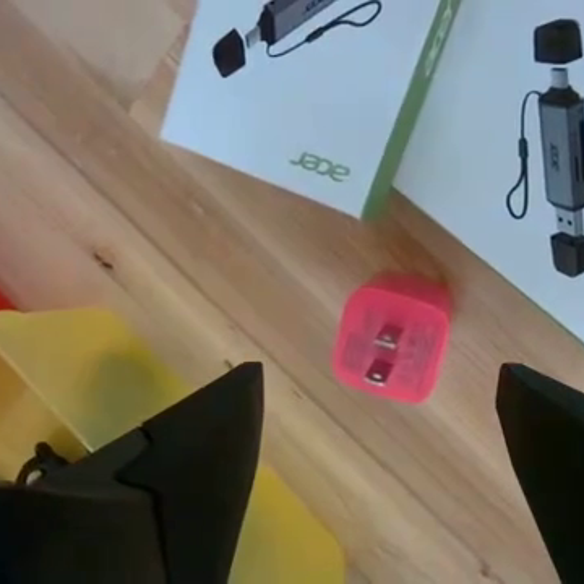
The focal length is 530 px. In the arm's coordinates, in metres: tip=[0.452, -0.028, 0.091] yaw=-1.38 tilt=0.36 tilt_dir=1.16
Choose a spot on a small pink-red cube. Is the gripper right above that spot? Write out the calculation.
Small pink-red cube: pixel (390, 338)
Where the gripper would land: (423, 334)
Offset right in the picture ~ -0.010 m
Offset up in the picture ~ -0.001 m
Picture right, in the arm's axes = (cos(yaw), sin(yaw)) = (cos(-1.38), sin(-1.38)) = (0.190, -0.982)
Picture up, in the arm's axes = (-sin(yaw), cos(yaw)) = (0.982, 0.190)
Move = offset right * picture right + offset up * picture up = -0.010 * (0.190, -0.982) + (-0.001) * (0.982, 0.190) = (-0.003, 0.010) m
New position = tip + move = (0.452, -0.028) + (-0.003, 0.010) = (0.449, -0.018) m
Distance to move = sqrt((-0.003)**2 + 0.010**2) = 0.010 m
Lined up (within 0.02 m)? 0.010 < 0.02, so yes
